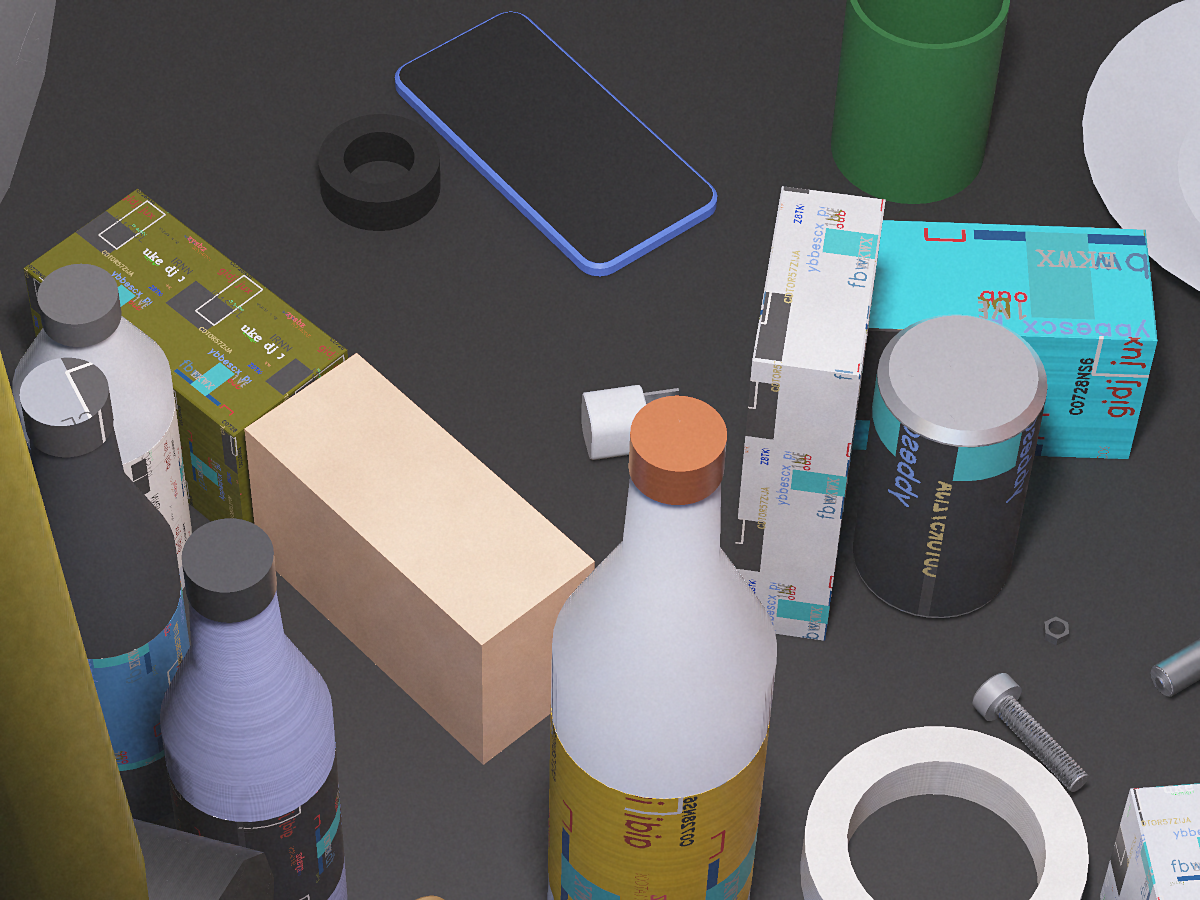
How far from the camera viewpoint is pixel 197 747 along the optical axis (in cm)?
109.6

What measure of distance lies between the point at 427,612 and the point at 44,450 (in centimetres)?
19.4

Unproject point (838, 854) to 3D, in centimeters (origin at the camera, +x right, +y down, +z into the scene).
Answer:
(9.1, 15.4, 122.1)

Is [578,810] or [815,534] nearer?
[578,810]

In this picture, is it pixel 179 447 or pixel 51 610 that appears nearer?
pixel 51 610

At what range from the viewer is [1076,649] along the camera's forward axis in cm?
131.1

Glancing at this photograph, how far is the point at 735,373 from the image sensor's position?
4.586ft

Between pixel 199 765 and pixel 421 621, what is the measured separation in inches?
6.28

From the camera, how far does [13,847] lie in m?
0.83

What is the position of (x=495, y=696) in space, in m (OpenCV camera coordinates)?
(-0.040, 0.095, 1.240)

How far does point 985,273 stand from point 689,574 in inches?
13.82

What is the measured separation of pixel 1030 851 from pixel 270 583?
1.180ft

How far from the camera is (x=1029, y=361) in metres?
1.25

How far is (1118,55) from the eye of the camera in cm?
149.0

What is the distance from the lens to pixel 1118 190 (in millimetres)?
1442

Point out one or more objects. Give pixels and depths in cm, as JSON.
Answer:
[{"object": "bottle", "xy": [661, 688], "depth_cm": 104.9}]

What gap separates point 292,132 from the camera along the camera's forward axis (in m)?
1.48

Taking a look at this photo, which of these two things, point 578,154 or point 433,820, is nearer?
point 433,820
